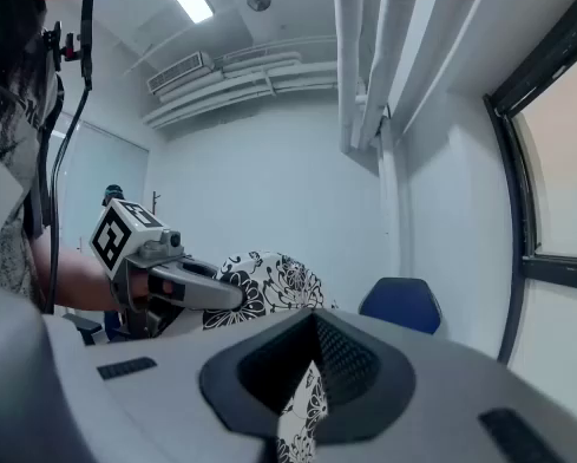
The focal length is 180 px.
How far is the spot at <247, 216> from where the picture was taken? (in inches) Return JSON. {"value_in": 77.7}
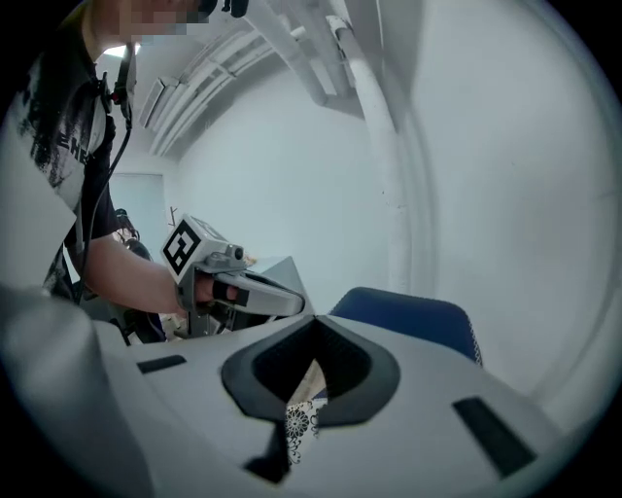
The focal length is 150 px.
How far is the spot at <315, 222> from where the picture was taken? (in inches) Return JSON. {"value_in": 44.4}
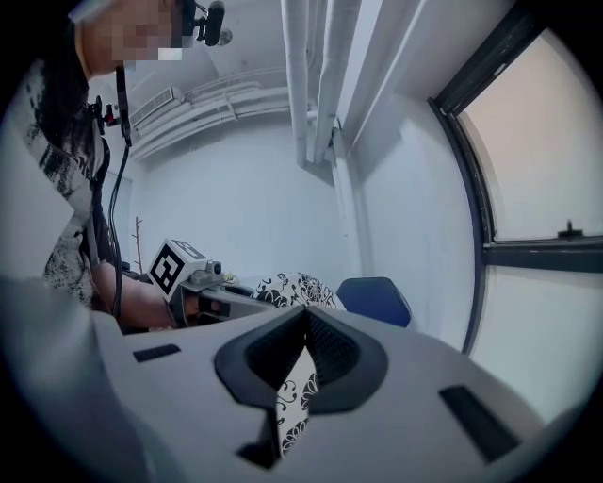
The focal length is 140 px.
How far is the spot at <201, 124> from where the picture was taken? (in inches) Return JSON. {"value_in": 49.6}
